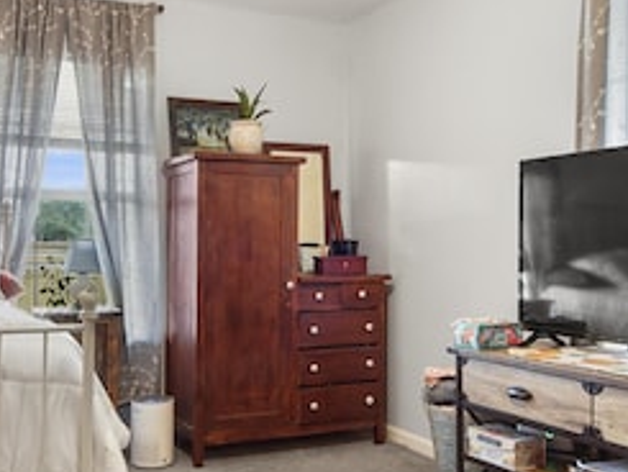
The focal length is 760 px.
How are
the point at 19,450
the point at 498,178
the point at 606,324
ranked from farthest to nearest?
1. the point at 498,178
2. the point at 606,324
3. the point at 19,450

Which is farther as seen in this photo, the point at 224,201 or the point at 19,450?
the point at 224,201

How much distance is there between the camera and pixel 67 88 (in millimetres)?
4039

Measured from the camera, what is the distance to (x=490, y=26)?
375cm

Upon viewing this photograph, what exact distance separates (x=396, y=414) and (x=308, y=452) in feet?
1.94

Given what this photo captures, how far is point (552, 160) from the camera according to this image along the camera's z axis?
292 cm

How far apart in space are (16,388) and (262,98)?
3.08 m

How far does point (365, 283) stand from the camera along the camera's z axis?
4178 mm

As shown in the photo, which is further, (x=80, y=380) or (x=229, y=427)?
(x=229, y=427)

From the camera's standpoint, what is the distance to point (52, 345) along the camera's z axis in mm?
1923

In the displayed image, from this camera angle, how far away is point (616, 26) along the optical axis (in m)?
2.99

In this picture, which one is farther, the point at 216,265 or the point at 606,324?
the point at 216,265

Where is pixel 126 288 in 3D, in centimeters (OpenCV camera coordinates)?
(-104, 29, 407)

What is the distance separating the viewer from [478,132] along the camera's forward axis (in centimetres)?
379

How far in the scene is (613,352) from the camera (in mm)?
2813

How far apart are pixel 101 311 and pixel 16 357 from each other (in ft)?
7.05

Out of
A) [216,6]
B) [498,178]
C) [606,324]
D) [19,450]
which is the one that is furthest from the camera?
[216,6]

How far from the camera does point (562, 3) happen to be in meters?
3.35

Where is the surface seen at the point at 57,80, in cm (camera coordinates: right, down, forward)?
(-138, -83, 393)

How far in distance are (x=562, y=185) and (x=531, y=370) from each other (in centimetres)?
70

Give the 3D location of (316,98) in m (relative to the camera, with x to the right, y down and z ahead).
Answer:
(0.00, -0.87, 4.80)

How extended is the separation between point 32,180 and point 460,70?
7.49 feet

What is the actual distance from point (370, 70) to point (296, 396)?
2.01 meters
